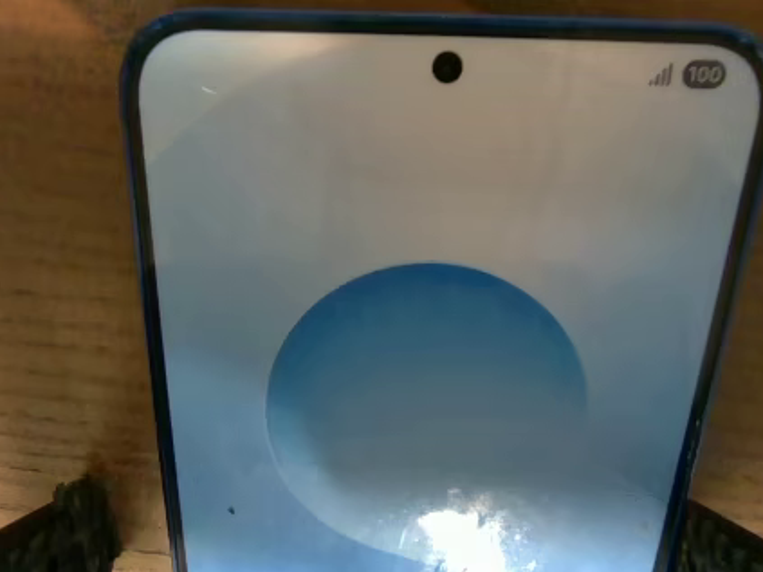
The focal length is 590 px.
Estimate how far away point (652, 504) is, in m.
0.08
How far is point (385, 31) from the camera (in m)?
0.07
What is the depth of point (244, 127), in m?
0.07
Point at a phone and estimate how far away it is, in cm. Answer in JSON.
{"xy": [450, 192], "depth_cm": 7.1}
